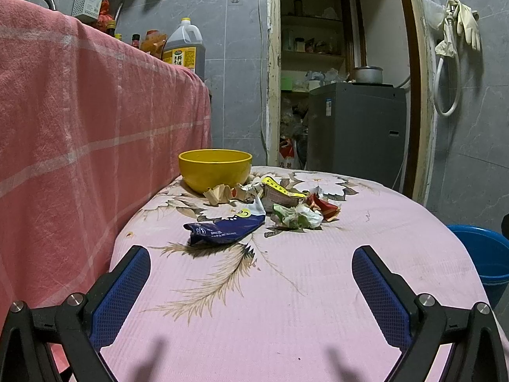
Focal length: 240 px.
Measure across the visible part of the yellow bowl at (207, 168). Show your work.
Real size ≈ 12.2 cm
Opposite edges: (181, 173), (250, 165)
Size in the image = √((250 − 181)² + (173 − 165)²) = 69 px
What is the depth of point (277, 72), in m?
0.821
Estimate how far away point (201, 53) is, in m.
0.682
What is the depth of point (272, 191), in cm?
33.7
